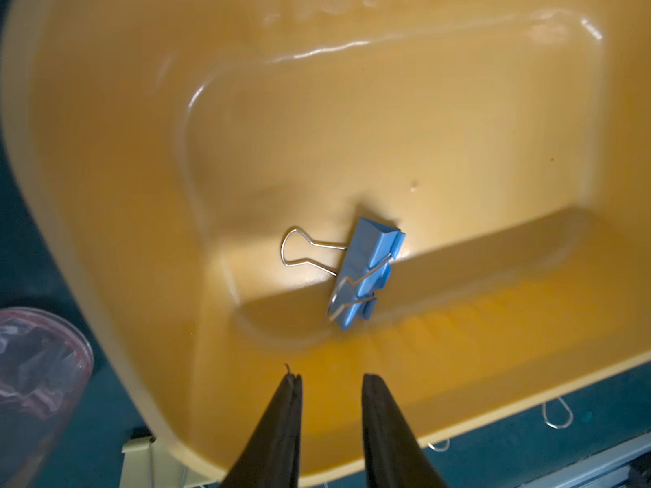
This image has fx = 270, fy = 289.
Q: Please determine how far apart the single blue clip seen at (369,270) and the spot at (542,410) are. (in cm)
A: 21.2
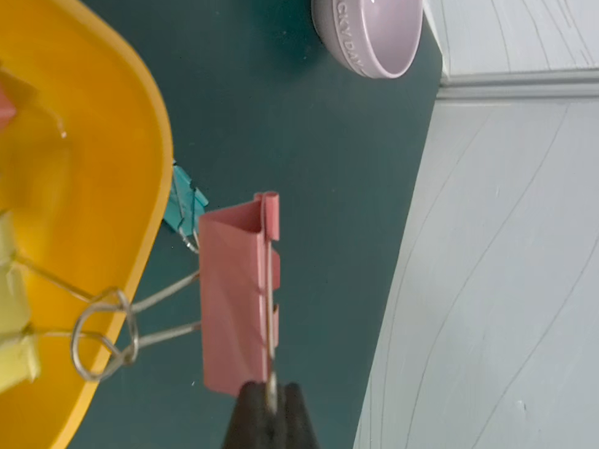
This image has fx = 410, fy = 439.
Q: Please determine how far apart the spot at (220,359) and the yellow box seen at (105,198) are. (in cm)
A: 11.8
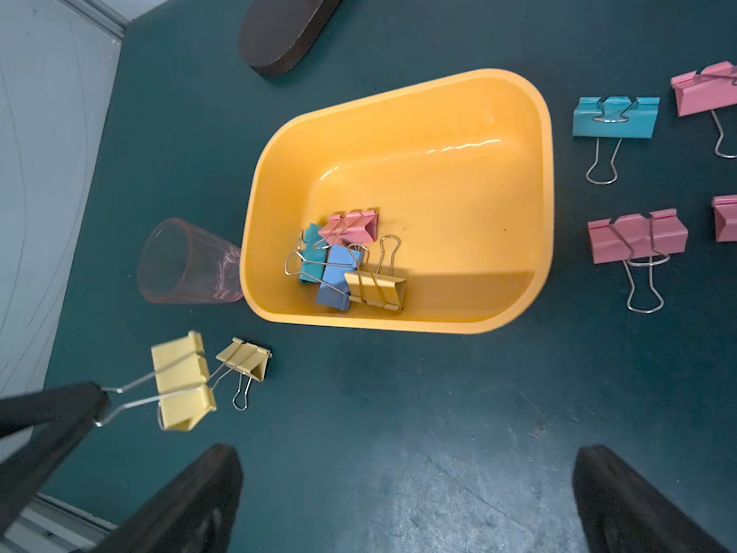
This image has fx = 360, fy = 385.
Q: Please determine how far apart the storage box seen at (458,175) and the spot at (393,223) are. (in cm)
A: 6.9
